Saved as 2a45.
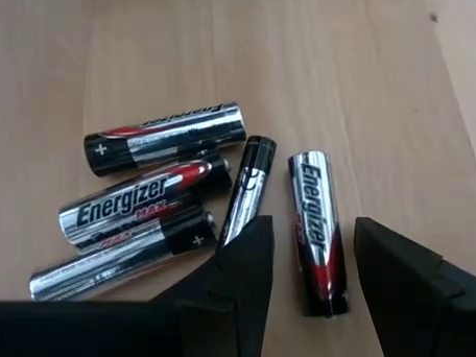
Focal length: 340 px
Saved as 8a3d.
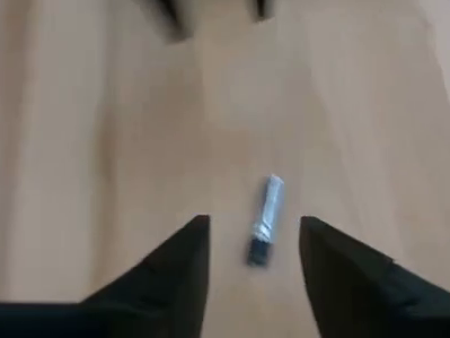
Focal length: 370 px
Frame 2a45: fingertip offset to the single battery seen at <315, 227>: left 0.1 cm, up 0.4 cm, back 0.6 cm
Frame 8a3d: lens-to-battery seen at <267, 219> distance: 18.0 cm
